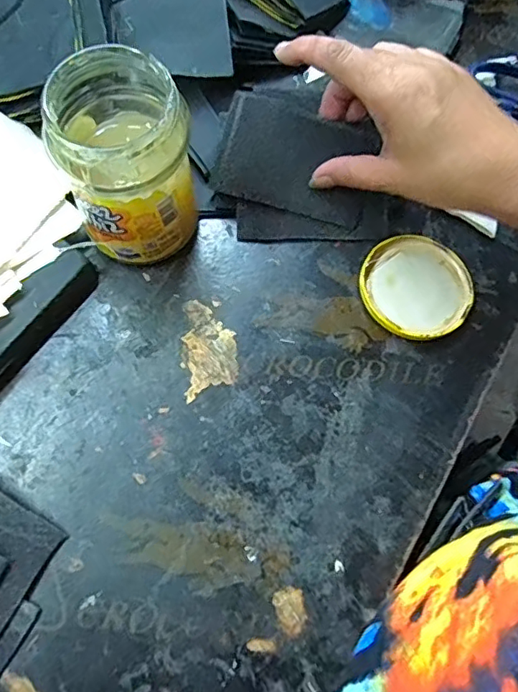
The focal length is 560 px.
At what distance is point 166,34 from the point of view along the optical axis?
1.220ft

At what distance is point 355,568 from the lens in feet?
1.098

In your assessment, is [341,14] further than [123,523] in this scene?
Yes

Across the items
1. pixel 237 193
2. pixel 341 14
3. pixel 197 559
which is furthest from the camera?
pixel 341 14

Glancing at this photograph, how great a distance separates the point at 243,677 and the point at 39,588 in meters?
0.121

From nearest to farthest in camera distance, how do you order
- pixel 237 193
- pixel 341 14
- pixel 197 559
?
pixel 197 559 < pixel 237 193 < pixel 341 14

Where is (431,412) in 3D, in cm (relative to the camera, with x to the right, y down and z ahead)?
(10.7, 4.0, 36.3)

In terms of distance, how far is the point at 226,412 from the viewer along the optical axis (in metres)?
0.356

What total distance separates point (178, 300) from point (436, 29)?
12.14 inches

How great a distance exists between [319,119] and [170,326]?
171 millimetres

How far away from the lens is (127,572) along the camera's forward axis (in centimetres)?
32.7

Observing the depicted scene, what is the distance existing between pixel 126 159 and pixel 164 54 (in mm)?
156

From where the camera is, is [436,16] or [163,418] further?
[436,16]

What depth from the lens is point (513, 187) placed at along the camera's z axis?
29.9cm

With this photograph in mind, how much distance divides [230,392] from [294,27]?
0.892 feet

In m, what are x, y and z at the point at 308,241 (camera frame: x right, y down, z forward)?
(0.034, -0.074, 0.390)

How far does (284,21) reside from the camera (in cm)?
39.4

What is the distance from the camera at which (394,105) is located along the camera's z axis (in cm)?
30.3

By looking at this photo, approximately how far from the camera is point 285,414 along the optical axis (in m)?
0.358

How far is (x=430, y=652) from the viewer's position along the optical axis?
0.273 m

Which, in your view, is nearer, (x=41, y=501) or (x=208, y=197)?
(x=41, y=501)

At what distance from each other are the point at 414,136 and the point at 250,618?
280mm

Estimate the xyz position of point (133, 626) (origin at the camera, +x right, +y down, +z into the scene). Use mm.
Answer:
(-69, 152, 320)
